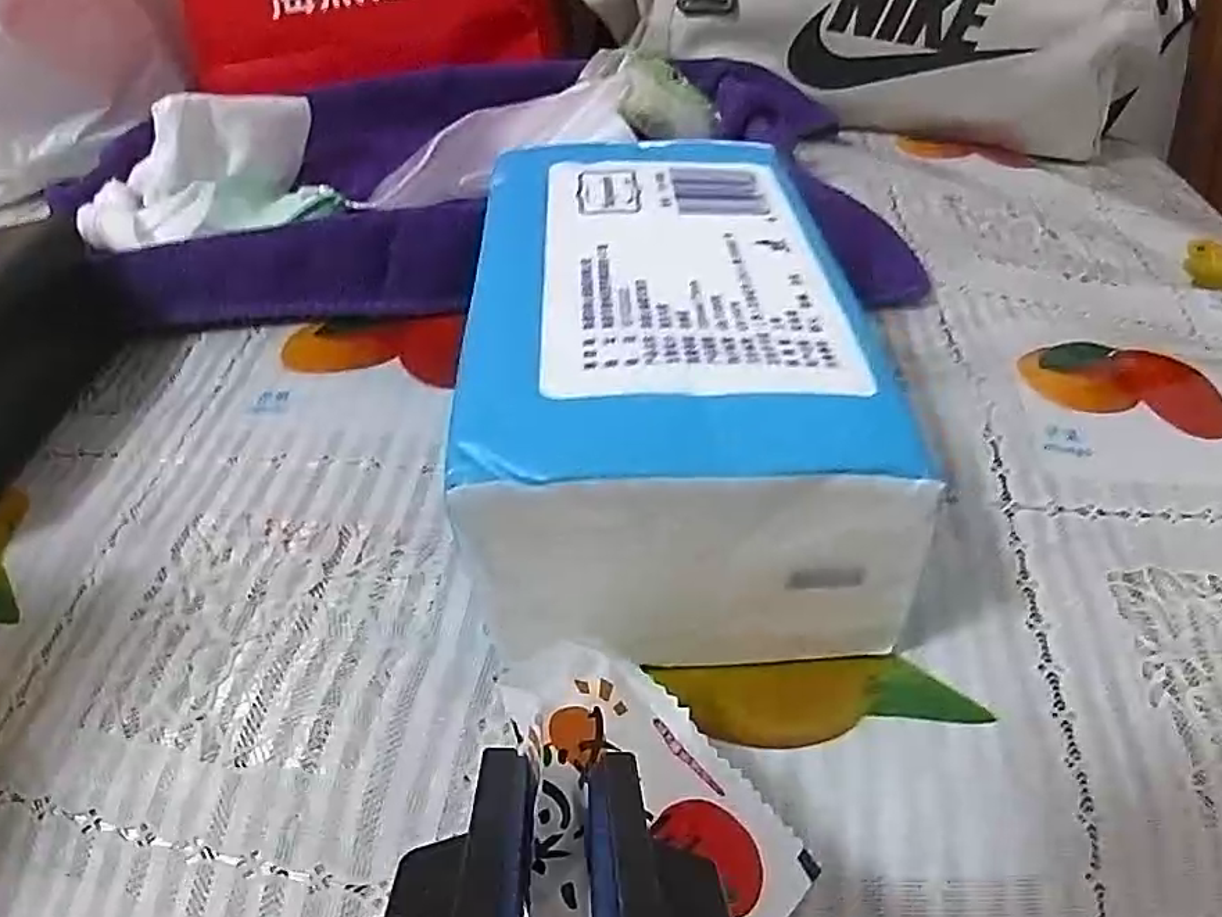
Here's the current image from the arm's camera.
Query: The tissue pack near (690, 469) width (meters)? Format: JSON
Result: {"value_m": 0.085}
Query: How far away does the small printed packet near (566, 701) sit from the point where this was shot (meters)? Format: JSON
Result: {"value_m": 0.140}
